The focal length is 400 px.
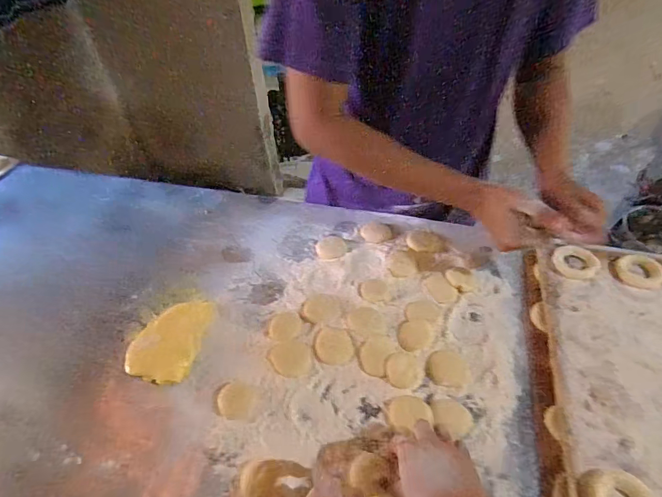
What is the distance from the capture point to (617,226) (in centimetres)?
158.9

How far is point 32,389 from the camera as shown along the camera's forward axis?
1.865 feet

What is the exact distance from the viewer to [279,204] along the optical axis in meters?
0.795

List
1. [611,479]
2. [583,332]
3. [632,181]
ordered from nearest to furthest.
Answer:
[611,479] → [583,332] → [632,181]

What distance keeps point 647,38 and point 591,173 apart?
500 mm

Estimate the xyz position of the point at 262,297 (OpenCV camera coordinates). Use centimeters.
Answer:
(-11.4, 8.3, 66.3)

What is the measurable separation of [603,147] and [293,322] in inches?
61.95

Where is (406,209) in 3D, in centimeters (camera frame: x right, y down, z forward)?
(14.7, -7.6, 76.7)

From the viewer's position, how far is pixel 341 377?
563mm

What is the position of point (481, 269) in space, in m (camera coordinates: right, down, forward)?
(0.257, 0.037, 0.676)

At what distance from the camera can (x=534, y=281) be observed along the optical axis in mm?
643

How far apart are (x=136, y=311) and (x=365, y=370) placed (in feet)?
1.252

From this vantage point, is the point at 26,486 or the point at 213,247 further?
the point at 213,247

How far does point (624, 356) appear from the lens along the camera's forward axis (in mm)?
538

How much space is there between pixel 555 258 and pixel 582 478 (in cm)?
33.2

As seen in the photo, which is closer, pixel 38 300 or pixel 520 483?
pixel 520 483

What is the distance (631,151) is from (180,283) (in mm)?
1642

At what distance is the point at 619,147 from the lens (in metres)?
1.517

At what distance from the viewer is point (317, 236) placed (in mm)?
739

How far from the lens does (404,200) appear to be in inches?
30.13

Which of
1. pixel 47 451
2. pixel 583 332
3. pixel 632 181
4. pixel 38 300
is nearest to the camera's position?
pixel 47 451

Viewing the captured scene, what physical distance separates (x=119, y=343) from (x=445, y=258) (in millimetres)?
542

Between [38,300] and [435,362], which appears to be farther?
[38,300]
